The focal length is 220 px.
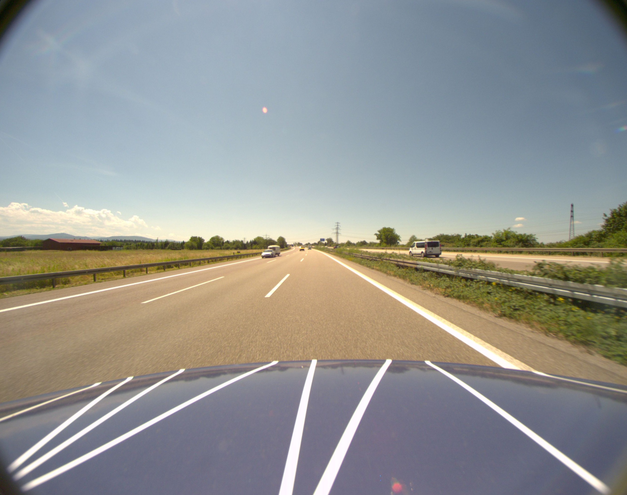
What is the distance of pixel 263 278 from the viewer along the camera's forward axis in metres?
12.6

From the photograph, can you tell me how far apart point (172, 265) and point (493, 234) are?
134 ft

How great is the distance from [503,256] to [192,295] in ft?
96.5

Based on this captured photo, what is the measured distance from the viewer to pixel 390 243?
73.8m

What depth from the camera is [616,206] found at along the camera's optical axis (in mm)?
19288

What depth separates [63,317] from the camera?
6029 mm

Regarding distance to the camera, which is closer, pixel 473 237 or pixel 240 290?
pixel 240 290

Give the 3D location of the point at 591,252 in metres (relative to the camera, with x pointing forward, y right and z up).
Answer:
(20.47, 25.71, -0.27)

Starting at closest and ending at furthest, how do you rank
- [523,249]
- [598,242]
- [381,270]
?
[381,270], [598,242], [523,249]

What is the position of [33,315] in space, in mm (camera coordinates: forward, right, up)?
(6437, -8224, -1902)

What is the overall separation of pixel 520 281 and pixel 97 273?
19.0 metres

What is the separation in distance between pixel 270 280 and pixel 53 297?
28.7 ft

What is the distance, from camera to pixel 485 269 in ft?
22.9

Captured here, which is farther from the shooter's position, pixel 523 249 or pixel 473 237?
pixel 473 237

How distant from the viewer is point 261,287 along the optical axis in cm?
947

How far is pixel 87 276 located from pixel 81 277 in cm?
294

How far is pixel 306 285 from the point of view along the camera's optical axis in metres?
9.48

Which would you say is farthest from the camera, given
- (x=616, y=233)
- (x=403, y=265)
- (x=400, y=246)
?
(x=400, y=246)

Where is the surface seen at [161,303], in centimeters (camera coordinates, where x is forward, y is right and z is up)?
(727, -505, -176)

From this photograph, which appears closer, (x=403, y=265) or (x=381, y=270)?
(x=403, y=265)

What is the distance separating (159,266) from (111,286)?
674 centimetres

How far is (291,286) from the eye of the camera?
9472 millimetres

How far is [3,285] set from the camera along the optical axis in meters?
8.92
